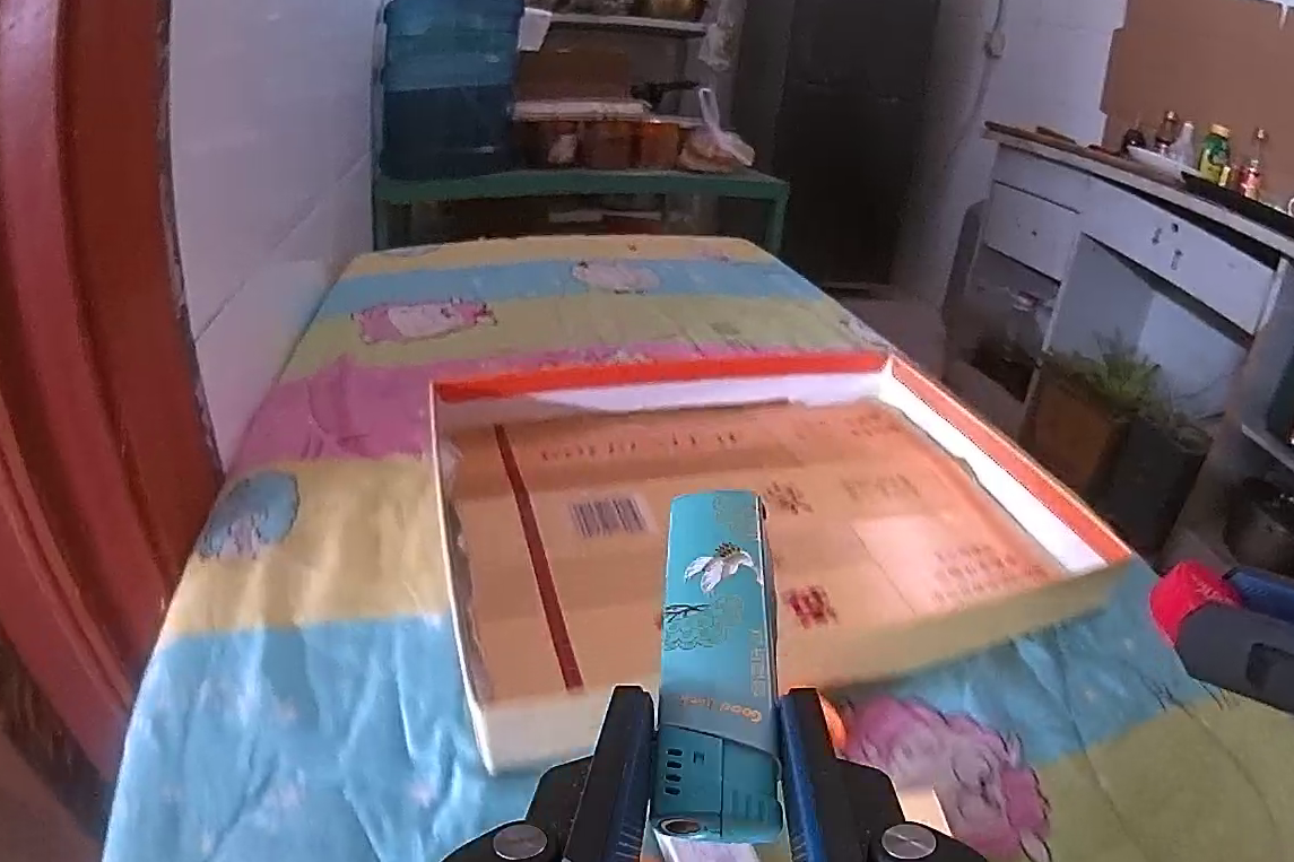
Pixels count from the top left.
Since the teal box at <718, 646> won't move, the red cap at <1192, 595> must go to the left in the image to meet it.
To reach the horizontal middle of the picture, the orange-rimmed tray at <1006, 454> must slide left.
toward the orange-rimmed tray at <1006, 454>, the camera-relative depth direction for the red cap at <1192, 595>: farther
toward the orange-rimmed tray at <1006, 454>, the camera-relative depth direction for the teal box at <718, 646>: farther
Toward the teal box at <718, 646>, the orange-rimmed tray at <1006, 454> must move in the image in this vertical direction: down.
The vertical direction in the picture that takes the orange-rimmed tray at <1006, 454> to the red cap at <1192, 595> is down.
